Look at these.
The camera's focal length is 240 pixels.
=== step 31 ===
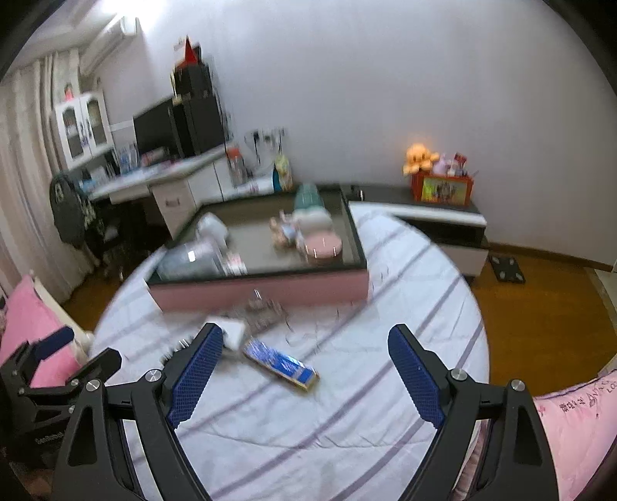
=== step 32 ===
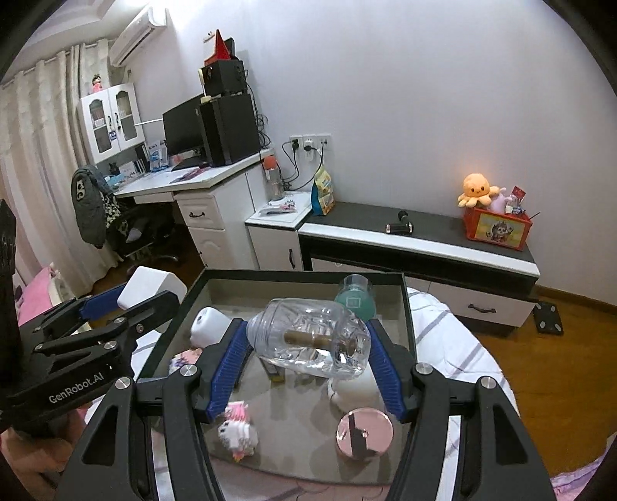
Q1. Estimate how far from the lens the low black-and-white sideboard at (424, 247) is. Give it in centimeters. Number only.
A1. 89.6

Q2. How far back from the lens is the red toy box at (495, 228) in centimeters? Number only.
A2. 79.7

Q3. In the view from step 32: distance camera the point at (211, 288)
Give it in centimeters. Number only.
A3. 34.4

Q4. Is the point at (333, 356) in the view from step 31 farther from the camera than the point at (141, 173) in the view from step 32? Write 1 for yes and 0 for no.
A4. 0

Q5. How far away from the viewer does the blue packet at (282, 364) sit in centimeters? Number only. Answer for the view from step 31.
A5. 20.9

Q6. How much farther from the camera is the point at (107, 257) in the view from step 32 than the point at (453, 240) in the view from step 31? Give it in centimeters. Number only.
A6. 81.5

